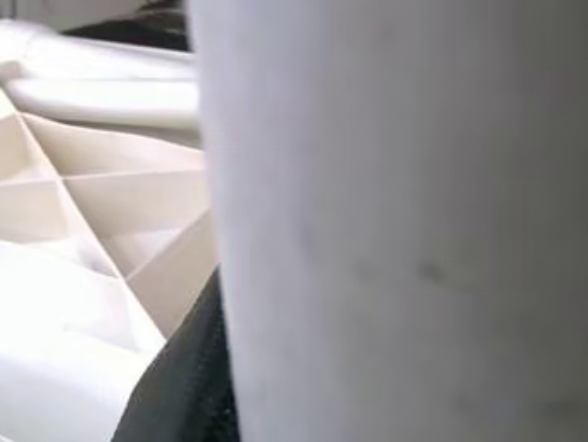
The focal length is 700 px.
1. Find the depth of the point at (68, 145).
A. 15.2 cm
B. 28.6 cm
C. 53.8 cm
B. 28.6 cm
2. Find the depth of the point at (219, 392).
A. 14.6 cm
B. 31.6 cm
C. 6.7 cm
C. 6.7 cm
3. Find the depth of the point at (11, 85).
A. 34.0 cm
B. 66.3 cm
A. 34.0 cm
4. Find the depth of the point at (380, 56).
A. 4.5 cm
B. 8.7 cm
A. 4.5 cm
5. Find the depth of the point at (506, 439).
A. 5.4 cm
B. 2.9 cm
A. 5.4 cm
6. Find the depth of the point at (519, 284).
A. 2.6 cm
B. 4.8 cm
B. 4.8 cm
